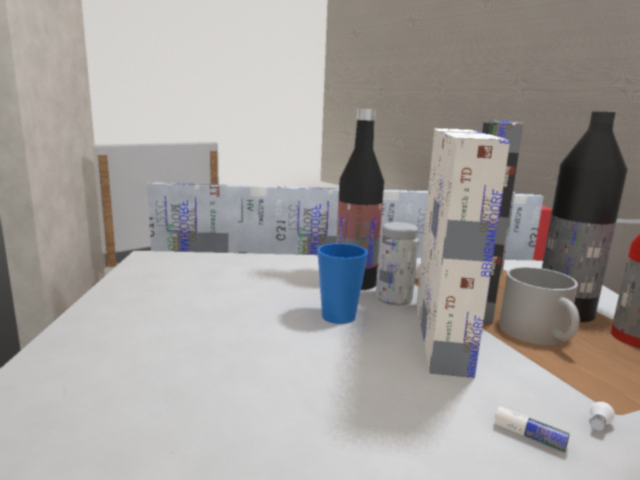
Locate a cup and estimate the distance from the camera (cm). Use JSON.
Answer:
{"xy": [340, 280], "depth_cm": 65.9}

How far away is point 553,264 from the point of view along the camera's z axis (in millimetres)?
725

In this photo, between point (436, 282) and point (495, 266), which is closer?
point (436, 282)

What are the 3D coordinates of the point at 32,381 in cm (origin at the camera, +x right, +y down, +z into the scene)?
(-31.7, 15.6, 52.0)

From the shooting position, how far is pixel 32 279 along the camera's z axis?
1.27 metres

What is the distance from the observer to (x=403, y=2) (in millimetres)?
4946

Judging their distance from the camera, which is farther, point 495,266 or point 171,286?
point 171,286

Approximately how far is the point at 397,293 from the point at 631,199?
3745mm

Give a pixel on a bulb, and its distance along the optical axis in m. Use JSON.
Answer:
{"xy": [601, 415], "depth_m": 0.474}

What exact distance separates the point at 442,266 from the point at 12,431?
1.505ft

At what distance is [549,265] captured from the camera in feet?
2.40

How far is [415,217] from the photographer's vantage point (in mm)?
1133

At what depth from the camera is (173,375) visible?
0.54 meters

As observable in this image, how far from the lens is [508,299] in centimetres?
67.1

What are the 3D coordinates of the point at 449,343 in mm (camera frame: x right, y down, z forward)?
(151, 121, 552)

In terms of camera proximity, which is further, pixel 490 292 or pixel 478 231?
pixel 490 292

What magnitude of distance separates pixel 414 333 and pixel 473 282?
166 millimetres

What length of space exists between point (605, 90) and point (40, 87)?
3.92 meters

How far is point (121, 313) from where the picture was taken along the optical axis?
2.269 ft
